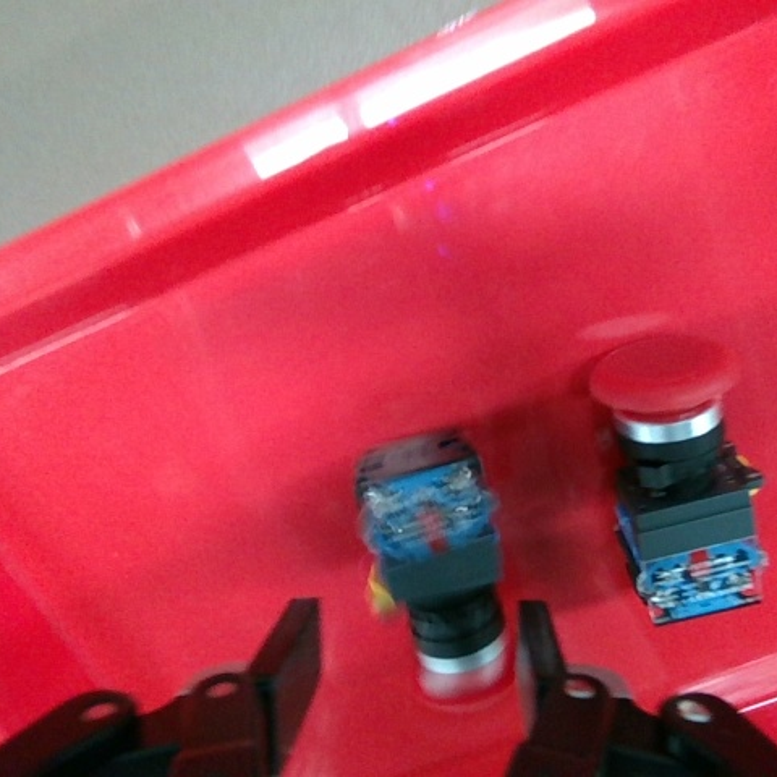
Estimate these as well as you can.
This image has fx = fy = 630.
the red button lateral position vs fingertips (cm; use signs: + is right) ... +6.7
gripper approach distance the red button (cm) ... 1.2
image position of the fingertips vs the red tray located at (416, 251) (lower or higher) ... lower
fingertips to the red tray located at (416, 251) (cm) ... 10.2
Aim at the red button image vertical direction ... up
